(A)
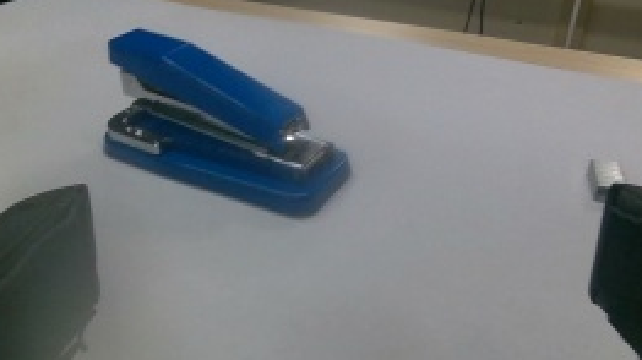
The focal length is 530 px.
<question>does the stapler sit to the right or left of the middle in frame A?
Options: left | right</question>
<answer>left</answer>
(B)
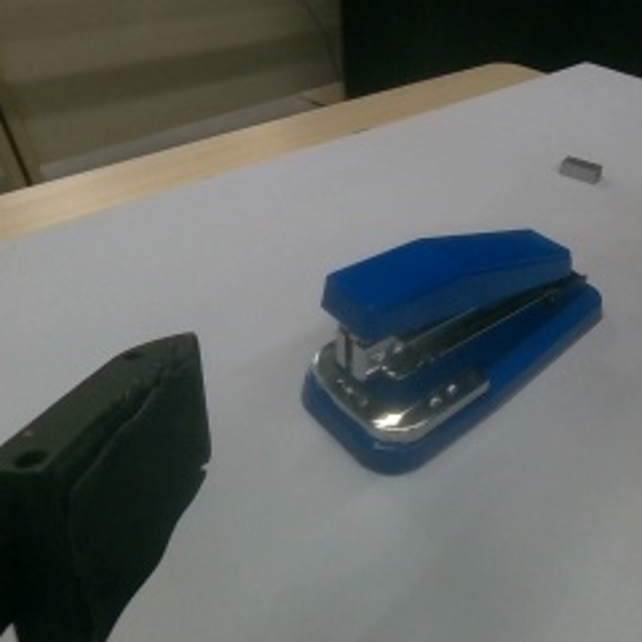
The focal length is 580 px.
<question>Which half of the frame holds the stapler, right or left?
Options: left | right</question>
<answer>right</answer>
